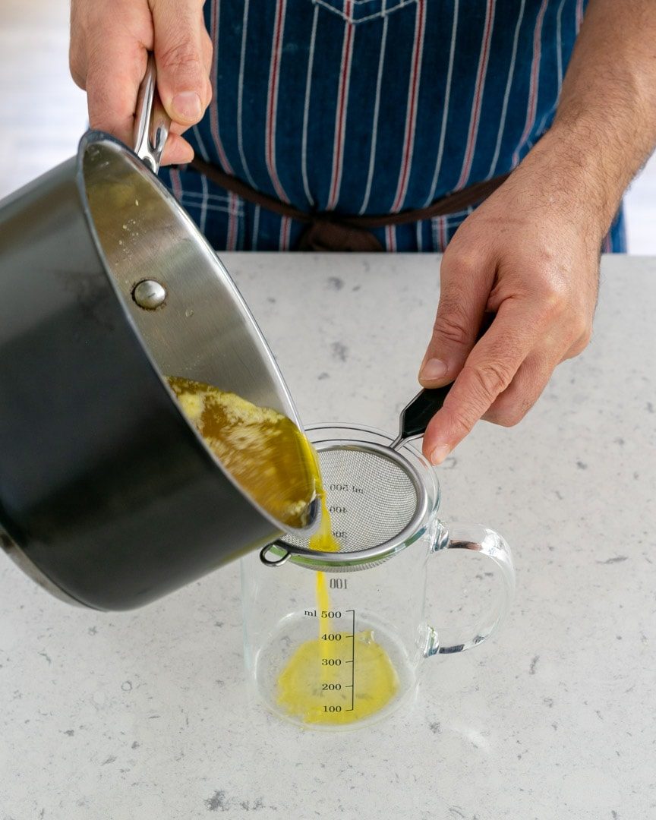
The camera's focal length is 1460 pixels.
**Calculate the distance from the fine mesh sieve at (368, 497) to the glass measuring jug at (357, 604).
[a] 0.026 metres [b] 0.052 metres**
b

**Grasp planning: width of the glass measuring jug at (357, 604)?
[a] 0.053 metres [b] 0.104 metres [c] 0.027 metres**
b

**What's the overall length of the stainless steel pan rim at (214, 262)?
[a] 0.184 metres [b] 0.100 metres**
a

